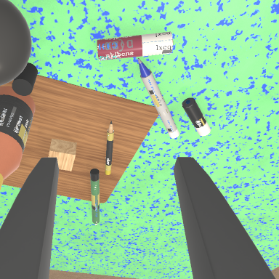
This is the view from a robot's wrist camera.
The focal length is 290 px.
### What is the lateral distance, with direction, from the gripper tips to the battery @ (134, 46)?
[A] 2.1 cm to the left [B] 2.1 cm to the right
B

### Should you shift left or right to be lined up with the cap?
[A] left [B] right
A

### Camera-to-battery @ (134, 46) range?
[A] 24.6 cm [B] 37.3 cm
A

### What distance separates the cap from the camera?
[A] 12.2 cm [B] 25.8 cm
B

